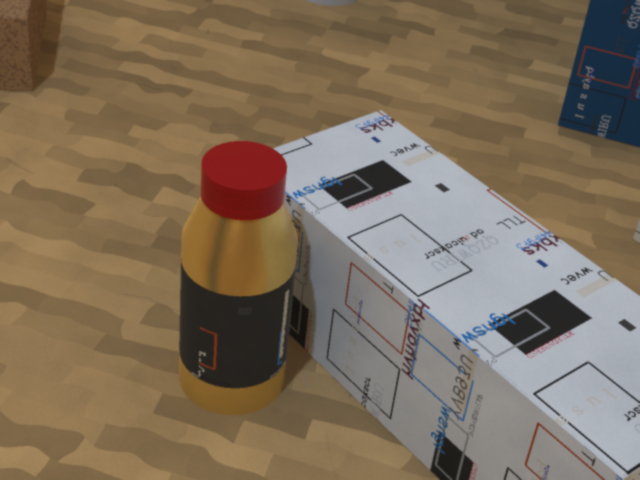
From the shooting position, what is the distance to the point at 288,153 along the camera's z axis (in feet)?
1.535

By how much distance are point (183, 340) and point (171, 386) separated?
0.028 m

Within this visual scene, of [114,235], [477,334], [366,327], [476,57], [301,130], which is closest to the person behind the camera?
[477,334]

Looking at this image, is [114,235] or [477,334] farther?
[114,235]

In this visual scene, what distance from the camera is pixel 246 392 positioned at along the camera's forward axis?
439mm

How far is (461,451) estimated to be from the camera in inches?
16.18

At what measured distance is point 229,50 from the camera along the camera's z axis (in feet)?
2.197

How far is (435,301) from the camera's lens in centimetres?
40.3

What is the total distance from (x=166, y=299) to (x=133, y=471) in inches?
3.77

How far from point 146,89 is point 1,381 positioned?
0.228 metres

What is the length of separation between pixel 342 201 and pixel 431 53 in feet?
0.883

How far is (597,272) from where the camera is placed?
16.72 inches

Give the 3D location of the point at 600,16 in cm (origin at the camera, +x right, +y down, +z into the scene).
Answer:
(14.6, -11.6, 59.2)

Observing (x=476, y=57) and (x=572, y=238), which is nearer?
(x=572, y=238)

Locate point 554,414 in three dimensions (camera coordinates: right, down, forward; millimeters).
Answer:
(75, 56, 365)

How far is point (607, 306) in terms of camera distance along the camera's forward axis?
41.0cm

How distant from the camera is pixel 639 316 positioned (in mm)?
407

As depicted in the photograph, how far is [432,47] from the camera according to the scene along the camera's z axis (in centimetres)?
69.5

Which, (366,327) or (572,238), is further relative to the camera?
(572,238)

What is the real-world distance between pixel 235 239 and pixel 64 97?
254 mm

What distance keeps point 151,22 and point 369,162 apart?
270mm

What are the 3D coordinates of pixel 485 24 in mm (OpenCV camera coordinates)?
(105, -137, 726)

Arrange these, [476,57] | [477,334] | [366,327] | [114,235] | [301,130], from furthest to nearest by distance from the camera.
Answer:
[476,57] → [301,130] → [114,235] → [366,327] → [477,334]
